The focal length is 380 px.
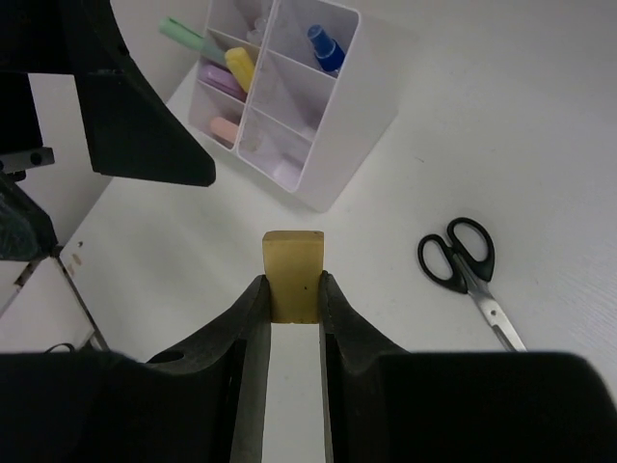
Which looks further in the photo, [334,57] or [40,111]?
[40,111]

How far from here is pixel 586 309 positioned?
29.1cm

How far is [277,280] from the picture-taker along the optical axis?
13.7cm

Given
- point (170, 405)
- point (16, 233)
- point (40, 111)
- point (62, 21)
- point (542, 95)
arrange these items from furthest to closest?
point (40, 111), point (542, 95), point (62, 21), point (16, 233), point (170, 405)

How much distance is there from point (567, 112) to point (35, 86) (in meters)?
0.618

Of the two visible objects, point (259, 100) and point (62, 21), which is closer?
point (62, 21)

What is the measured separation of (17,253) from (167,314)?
15.61 inches

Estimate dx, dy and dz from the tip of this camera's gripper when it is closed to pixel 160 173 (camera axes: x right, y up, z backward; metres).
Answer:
(-0.073, 0.051, -0.050)

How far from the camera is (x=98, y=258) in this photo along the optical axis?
1.852 ft

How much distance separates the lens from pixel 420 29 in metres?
0.421

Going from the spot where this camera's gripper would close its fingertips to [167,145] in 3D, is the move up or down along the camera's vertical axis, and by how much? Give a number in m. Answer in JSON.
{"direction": "up", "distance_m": 0.064}

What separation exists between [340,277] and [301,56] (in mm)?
230

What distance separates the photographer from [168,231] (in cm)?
51.3

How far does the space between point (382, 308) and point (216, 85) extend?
30.1 cm

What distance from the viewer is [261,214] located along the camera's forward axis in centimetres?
45.2

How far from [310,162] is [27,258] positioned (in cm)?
25.9

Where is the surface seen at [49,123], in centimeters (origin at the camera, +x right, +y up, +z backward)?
(-36.7, 15.5, -53.0)

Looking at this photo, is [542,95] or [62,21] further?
[542,95]

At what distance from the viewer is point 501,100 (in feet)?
1.184

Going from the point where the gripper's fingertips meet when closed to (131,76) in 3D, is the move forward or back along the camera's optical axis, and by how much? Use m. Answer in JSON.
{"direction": "forward", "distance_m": 0.037}

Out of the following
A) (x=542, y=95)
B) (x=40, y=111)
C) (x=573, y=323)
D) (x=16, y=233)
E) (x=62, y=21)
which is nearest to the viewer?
(x=16, y=233)

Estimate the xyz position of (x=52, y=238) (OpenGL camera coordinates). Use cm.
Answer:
(-7.3, -0.1, -10.7)

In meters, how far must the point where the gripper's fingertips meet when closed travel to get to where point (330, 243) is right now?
0.255

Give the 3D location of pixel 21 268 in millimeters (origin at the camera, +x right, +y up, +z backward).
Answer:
(-486, -58, -634)

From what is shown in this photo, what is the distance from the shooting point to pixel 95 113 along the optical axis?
195 millimetres

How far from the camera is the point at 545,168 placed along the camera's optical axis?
0.329 meters

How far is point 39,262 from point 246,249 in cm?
41.5
